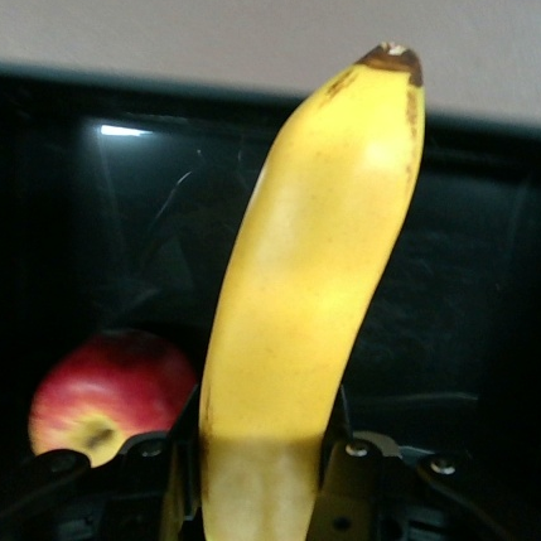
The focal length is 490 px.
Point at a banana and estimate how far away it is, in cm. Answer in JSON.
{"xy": [332, 197], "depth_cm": 10.0}
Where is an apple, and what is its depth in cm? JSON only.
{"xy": [124, 383], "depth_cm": 20.4}
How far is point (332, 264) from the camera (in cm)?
10.3
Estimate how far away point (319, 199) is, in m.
0.100
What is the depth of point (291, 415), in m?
0.113
